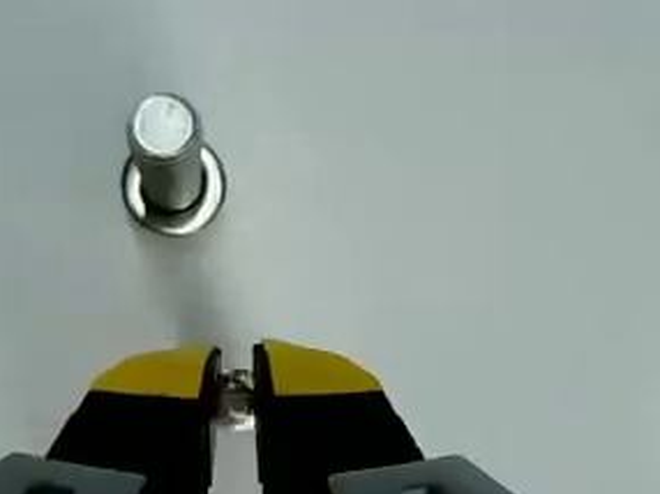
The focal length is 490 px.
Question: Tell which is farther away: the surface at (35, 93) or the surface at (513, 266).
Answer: The surface at (513, 266)

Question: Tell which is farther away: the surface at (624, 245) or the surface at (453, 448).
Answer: The surface at (624, 245)

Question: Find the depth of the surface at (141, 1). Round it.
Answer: About 7 inches

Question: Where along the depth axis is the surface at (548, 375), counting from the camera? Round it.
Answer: About 8 inches

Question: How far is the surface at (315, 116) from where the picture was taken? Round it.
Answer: About 8 inches

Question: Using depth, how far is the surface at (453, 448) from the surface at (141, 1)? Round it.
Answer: About 9 inches

